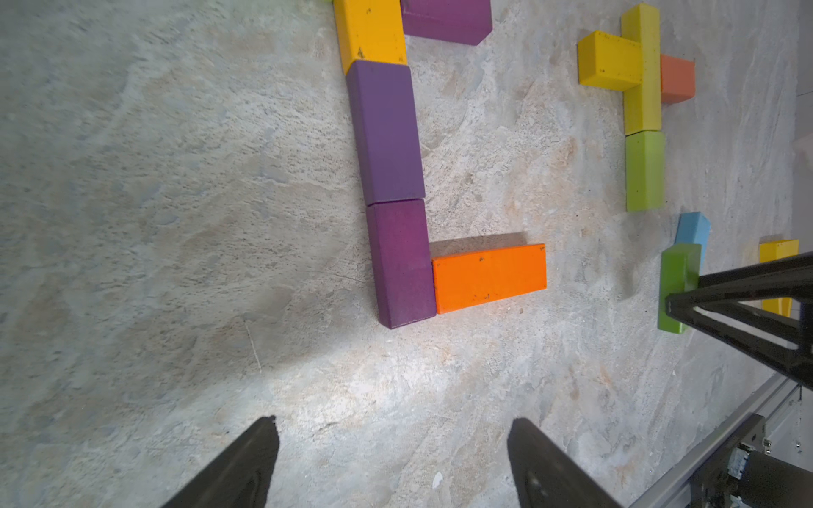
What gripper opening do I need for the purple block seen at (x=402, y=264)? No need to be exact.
30 millimeters.
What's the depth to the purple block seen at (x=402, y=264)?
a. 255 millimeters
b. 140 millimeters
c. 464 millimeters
b
